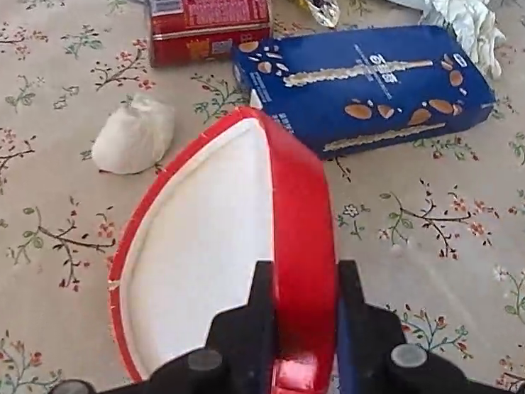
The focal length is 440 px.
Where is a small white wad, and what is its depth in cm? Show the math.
Pixel: (135, 145)
Endpoints: (114, 174), (158, 100)
Span in pixels = √((158 − 114)² + (174 − 100)²) = 86 px
Physical span ≈ 4.8 cm
Depth = focal length × physical span / span in pixels = 440 × 4.8 / 86 = 24.6 cm
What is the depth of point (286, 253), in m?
0.11
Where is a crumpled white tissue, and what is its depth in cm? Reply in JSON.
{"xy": [465, 24], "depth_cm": 32.9}
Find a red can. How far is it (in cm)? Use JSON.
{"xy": [210, 24], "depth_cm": 26.8}
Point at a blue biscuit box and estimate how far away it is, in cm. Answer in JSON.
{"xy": [366, 88], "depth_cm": 27.8}
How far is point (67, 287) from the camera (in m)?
0.20
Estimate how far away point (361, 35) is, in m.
0.31
